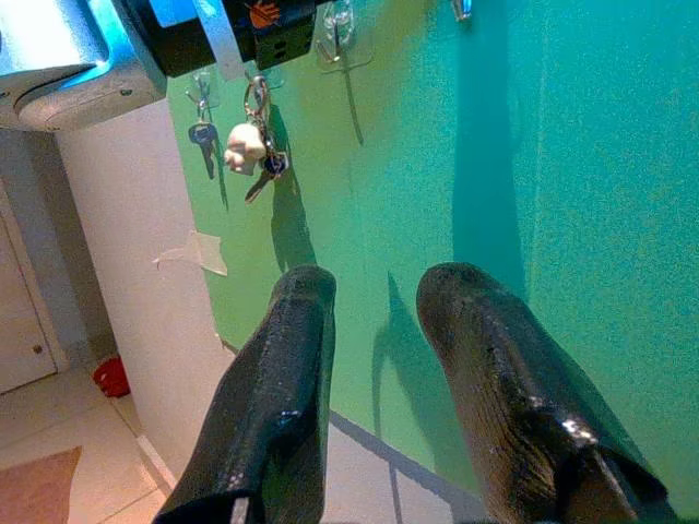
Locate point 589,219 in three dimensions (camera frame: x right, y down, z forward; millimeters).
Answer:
(97, -15, 177)

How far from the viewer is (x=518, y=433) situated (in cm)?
6.0

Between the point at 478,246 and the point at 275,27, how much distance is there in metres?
0.135

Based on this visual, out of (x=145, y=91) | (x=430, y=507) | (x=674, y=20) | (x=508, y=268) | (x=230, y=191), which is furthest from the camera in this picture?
(x=230, y=191)

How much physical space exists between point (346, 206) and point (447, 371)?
0.204 metres

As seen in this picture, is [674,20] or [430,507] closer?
[674,20]

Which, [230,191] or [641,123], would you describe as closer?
[641,123]

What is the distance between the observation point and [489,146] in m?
0.200

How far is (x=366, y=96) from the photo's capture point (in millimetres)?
247

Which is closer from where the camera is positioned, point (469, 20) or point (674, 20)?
point (674, 20)

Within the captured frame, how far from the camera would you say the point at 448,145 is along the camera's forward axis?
0.216 meters

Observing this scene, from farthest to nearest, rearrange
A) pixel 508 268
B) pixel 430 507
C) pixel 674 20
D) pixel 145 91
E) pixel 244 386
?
pixel 430 507, pixel 508 268, pixel 145 91, pixel 674 20, pixel 244 386

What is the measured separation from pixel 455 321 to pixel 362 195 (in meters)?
0.198

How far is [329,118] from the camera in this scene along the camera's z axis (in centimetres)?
27.6

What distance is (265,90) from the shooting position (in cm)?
31.5

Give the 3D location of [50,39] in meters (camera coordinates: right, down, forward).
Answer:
(-0.097, -0.070, 0.141)

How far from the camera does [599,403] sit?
0.199 feet

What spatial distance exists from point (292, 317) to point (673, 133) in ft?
0.493

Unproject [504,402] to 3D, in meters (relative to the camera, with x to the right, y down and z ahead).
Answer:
(0.022, 0.021, 0.062)

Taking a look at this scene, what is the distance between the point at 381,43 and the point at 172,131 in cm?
32.2

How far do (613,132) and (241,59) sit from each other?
14.7cm

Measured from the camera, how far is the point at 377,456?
35.6 cm

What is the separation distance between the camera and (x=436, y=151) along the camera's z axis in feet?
0.728
